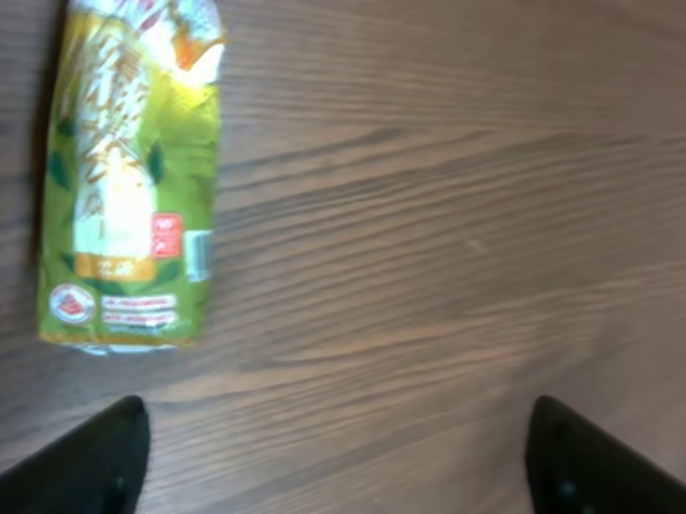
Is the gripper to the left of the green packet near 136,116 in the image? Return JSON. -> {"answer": false}
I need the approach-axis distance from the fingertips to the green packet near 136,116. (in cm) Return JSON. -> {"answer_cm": 9.2}
